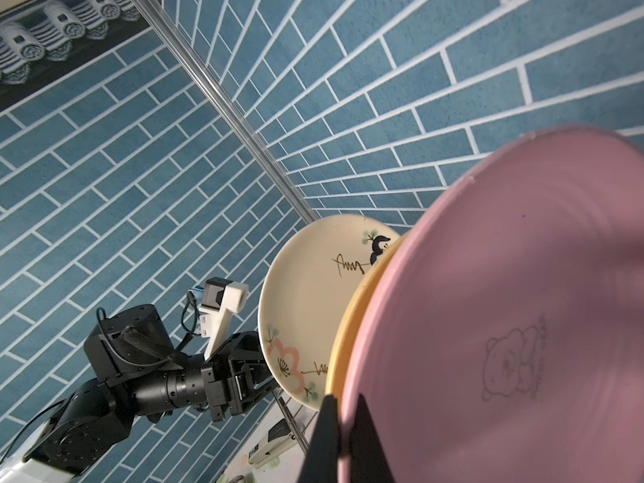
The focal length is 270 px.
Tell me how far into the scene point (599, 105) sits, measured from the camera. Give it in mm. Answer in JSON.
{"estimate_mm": 215}
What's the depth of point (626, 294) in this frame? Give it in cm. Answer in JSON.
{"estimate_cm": 13.1}
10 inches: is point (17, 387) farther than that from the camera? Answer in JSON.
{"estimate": true}
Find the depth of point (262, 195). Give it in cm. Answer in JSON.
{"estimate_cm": 78.8}
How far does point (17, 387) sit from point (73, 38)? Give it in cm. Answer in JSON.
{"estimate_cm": 65.2}
